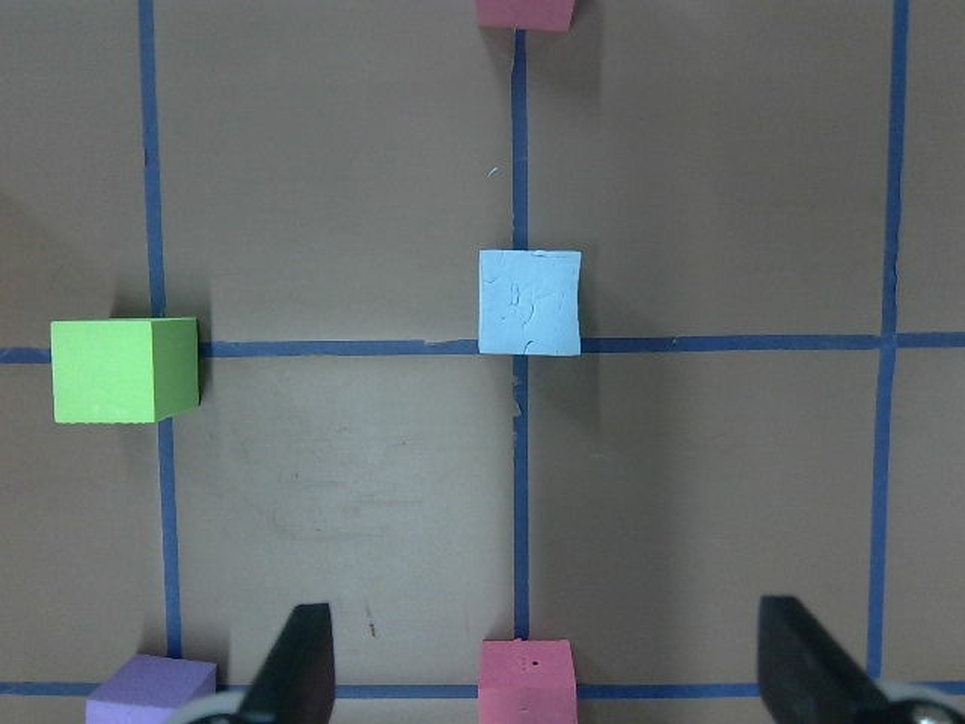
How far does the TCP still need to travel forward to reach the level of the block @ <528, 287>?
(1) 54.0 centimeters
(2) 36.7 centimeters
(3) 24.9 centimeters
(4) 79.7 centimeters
3
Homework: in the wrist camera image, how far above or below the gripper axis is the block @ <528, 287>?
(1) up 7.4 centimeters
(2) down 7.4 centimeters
1
